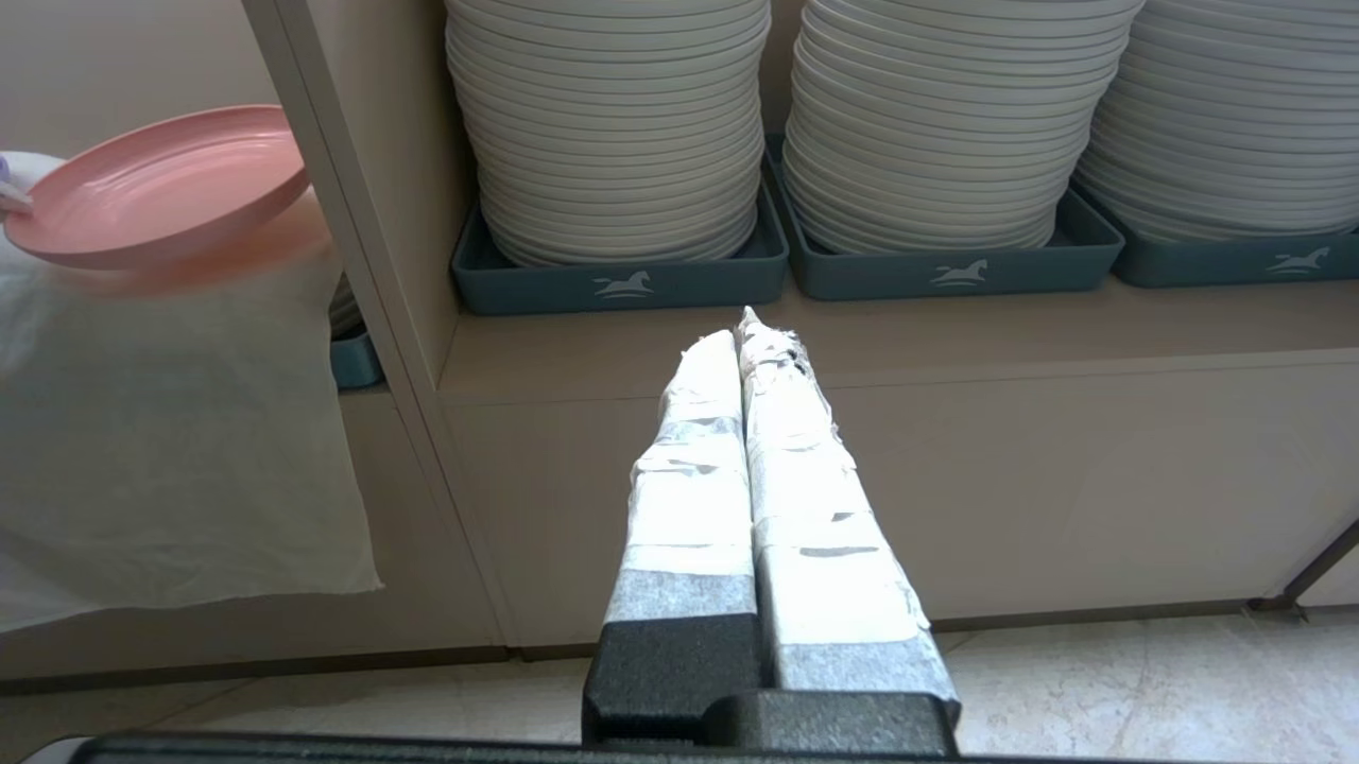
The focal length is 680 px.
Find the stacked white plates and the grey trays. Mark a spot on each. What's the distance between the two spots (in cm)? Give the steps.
Stacked white plates: at (612, 117), depth ≈ 45.4 cm
Grey trays: at (621, 281), depth ≈ 52.2 cm
Gap in the image plane ≈ 10.0 cm
Depth gap = 52.2 − 45.4 = 6.8 cm
Distance = √(gap in the image plane² + depth gap²) = √(10.0² + 6.8²) = 12.1 cm
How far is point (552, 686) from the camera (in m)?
0.72
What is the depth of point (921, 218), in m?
0.51
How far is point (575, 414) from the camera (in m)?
0.49
